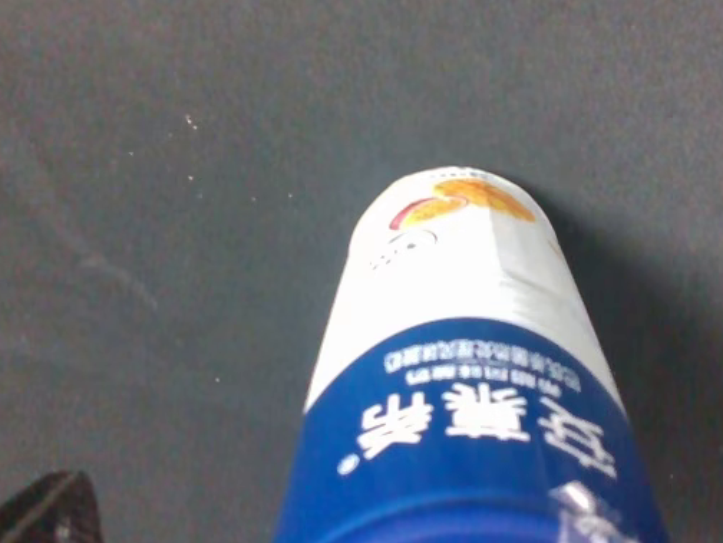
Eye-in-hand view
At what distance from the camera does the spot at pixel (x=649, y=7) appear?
20.5 centimetres
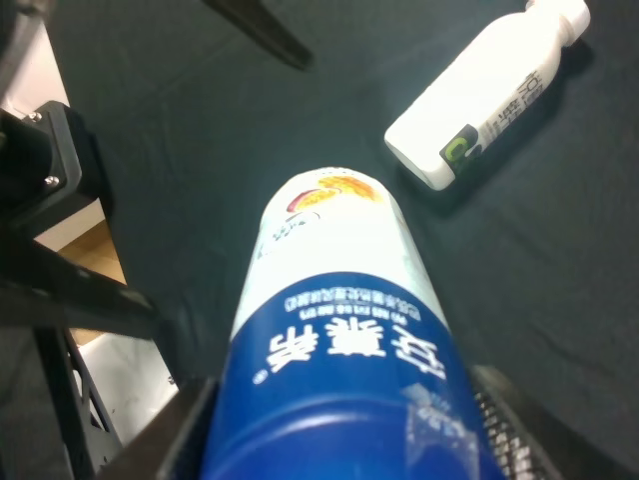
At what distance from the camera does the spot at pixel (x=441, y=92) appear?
38.5 centimetres
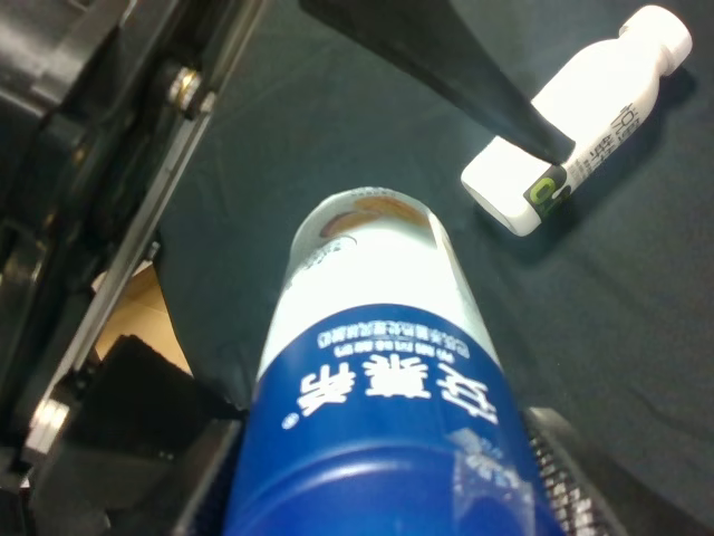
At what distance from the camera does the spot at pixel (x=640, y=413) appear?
38.4 centimetres
